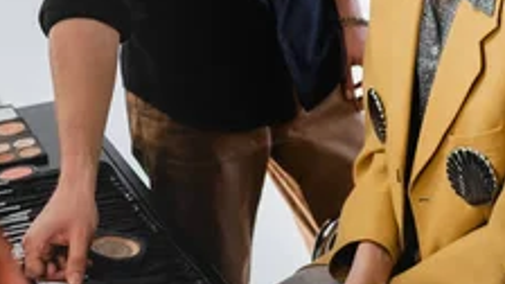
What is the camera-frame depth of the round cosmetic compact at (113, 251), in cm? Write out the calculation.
Edges: (89, 248), (144, 253)
Real span across the view ≈ 5.6 cm
Apparent span = √((144 - 89)² + (253 - 248)²) = 55 px
Focal length ≈ 1150 px
Depth = focal length × real span / apparent span = 1150 × 5.6 / 55 = 117.1 cm
